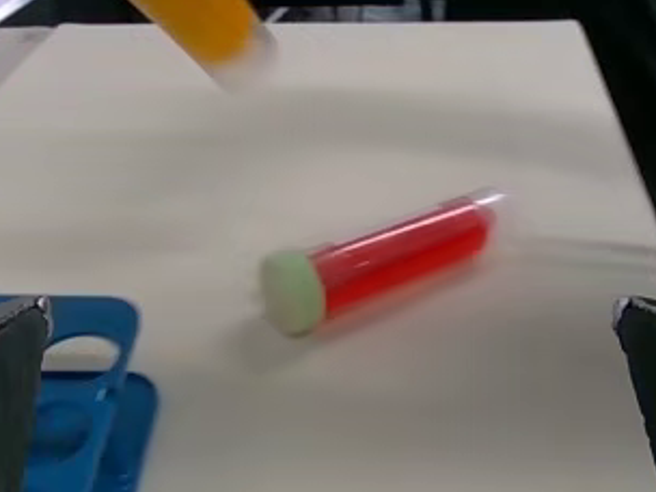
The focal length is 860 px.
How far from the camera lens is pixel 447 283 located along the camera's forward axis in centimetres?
38.6

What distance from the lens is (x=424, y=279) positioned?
1.270 feet

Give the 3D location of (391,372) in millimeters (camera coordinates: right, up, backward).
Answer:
(25, -50, -337)

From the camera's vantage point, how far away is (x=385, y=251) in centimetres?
36.0

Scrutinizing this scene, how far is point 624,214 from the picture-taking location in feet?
1.41

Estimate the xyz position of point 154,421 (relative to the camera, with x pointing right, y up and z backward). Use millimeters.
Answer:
(-65, -66, -312)

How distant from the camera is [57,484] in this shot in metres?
0.23

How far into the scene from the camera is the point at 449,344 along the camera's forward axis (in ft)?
1.16

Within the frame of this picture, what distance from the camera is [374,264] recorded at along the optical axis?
35.5cm

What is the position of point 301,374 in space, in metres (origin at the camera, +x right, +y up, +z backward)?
(-0.011, -0.051, -0.338)

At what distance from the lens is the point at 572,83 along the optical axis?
562 millimetres

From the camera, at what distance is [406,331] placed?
359mm
